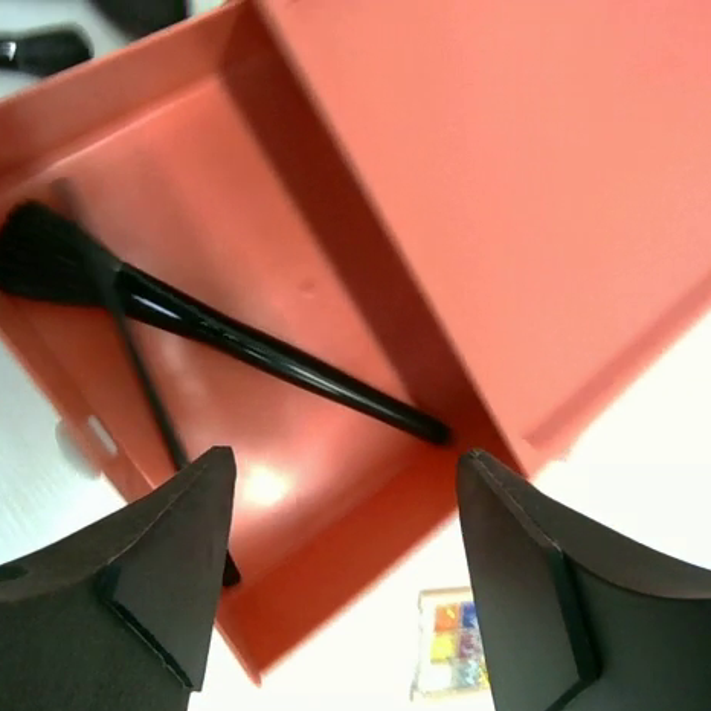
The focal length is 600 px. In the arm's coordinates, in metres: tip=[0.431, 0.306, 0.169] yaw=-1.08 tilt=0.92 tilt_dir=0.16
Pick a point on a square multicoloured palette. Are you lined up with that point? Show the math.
Square multicoloured palette: at (452, 667)
Spot straight below the gripper: (246, 427)
Error right in the picture ~ 0.149 m
Error up in the picture ~ -0.164 m
Picture right, in the arm's axes = (cos(yaw), sin(yaw)) = (cos(-1.08), sin(-1.08)) = (0.471, -0.882)
Picture up, in the arm's axes = (-sin(yaw), cos(yaw)) = (0.882, 0.471)
Move = error right * picture right + error up * picture up = 0.149 * (0.471, -0.882) + (-0.164) * (0.882, 0.471) = (-0.074, -0.209) m
Target = tip + move = (0.431, 0.306) + (-0.074, -0.209) = (0.357, 0.097) m
Length of the move = sqrt((-0.074)**2 + (-0.209)**2) = 0.222 m
Lined up (within 0.02 m)? 0.222 >= 0.02, so no
